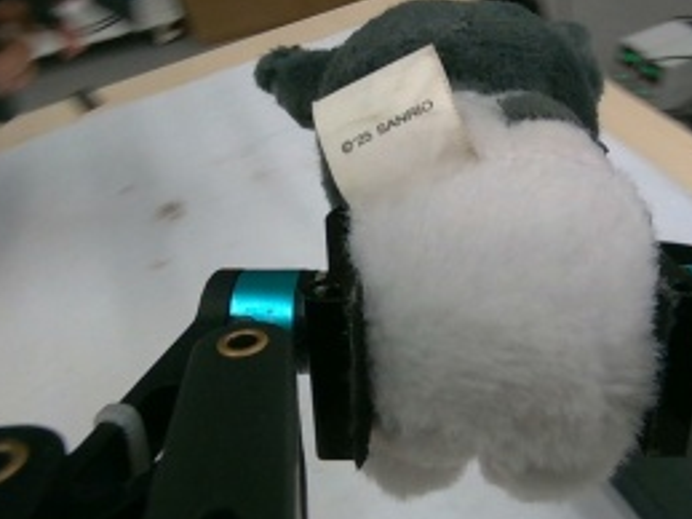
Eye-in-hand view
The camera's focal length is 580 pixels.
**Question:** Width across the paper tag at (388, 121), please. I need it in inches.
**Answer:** 0.8 in

